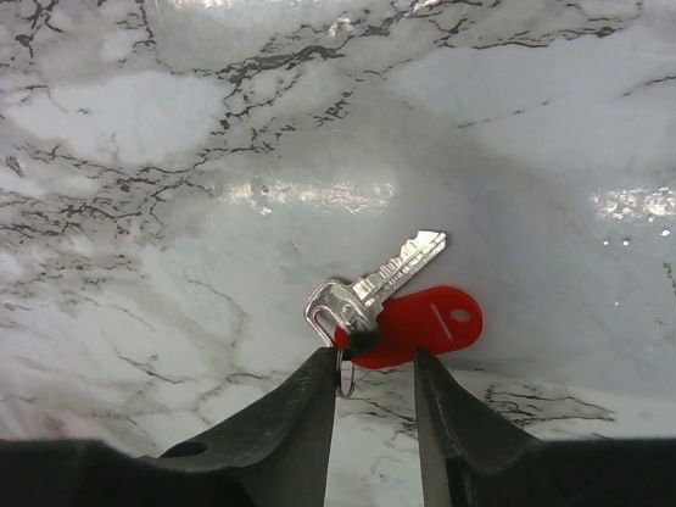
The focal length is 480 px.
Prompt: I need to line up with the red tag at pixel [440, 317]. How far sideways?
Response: right by 20 millimeters

